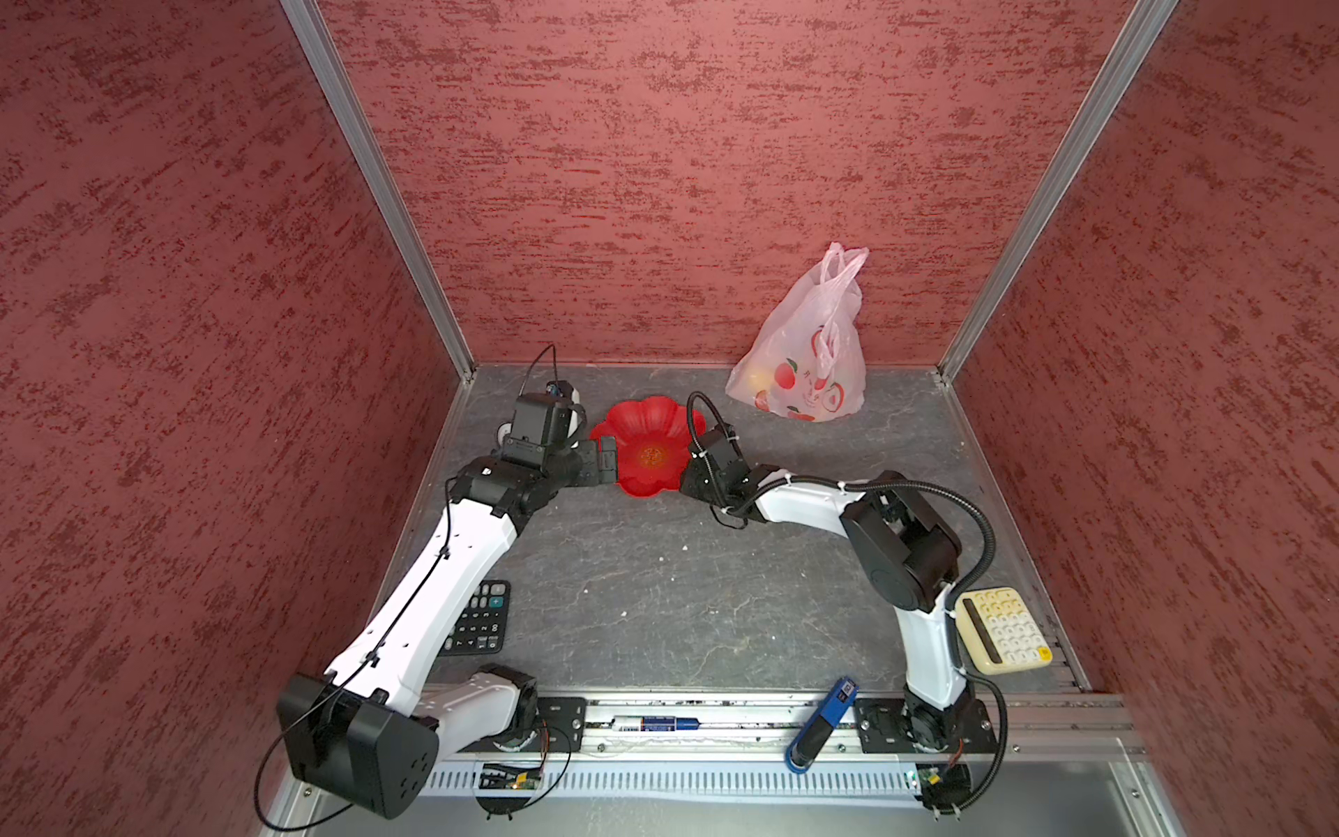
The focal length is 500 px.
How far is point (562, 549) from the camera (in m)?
0.936
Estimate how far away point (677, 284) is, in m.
1.079
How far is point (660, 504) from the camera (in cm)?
100.3
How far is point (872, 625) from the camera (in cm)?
85.4
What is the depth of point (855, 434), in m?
1.115
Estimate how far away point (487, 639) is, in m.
0.824
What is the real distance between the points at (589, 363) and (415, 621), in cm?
88.9
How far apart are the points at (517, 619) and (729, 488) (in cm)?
43.1
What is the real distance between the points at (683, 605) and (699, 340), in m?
0.617
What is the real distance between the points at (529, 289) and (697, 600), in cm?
73.1
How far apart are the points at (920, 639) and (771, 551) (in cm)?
36.4
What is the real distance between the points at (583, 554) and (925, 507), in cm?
60.6
